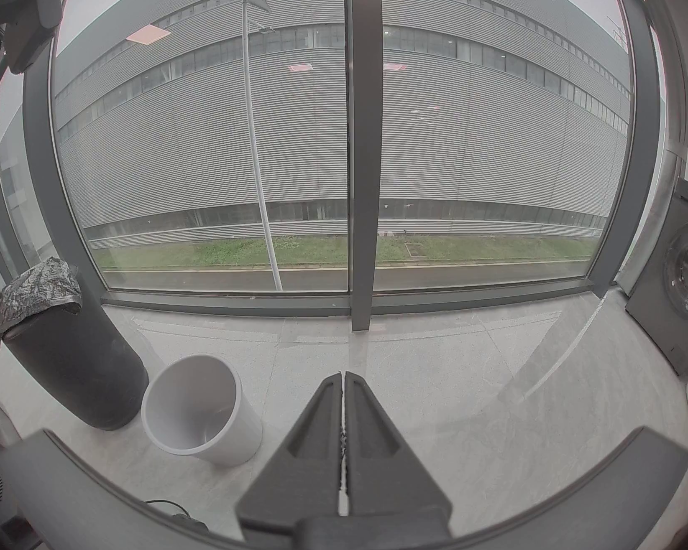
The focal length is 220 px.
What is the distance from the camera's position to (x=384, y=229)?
0.725 meters

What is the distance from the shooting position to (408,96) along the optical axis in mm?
479

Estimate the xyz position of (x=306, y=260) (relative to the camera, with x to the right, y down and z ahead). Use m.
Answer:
(-0.135, -0.051, 0.768)

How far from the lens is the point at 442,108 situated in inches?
19.37

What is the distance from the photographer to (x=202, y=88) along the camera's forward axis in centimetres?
41.9

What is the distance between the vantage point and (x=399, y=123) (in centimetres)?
52.5

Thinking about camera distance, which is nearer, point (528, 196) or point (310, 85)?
point (310, 85)

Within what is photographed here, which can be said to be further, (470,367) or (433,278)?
(433,278)

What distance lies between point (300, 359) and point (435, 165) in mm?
746

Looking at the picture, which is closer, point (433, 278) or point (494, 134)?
point (494, 134)

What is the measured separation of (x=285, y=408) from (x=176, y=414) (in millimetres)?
280

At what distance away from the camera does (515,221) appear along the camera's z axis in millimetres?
700

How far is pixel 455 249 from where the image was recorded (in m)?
0.770

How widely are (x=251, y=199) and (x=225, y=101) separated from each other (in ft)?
1.026

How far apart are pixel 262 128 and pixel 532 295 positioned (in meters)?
1.238

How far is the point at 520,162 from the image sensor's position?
0.572m

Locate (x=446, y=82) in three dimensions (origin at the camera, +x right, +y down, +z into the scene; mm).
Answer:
(301, -542, 446)

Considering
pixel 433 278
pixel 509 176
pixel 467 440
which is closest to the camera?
pixel 467 440

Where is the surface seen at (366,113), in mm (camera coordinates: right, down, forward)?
(49, -332, 377)

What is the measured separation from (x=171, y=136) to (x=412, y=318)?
1.051 meters

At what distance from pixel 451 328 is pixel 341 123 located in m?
0.772

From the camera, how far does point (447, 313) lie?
80.3 cm

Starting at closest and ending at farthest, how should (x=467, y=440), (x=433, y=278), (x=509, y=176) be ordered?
(x=467, y=440) → (x=509, y=176) → (x=433, y=278)
